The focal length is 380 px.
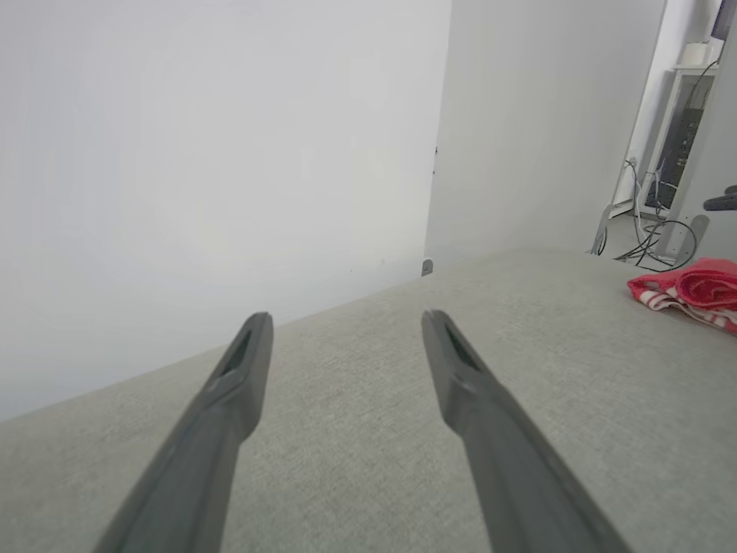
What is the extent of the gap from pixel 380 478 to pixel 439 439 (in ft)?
0.132

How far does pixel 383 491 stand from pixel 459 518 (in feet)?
0.116

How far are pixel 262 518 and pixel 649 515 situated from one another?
176 mm

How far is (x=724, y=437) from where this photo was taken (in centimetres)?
21.6

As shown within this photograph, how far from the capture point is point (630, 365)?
0.885 feet

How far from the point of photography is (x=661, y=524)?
17.3 centimetres

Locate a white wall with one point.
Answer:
(127,192)

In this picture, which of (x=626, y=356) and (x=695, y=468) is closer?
(x=695, y=468)

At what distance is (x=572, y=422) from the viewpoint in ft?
0.730

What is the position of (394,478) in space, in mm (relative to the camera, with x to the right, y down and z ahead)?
(12, 99, 189)

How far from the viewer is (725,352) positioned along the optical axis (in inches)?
11.35

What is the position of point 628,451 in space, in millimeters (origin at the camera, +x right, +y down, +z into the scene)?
(138, 93, 207)

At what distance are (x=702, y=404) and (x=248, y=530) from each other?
0.886ft

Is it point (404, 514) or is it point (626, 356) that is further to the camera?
point (626, 356)

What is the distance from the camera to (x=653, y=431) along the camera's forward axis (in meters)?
0.219

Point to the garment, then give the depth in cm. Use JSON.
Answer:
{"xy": [734, 304], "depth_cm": 34.8}

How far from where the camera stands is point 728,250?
1.095m

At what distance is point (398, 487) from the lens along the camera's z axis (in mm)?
185
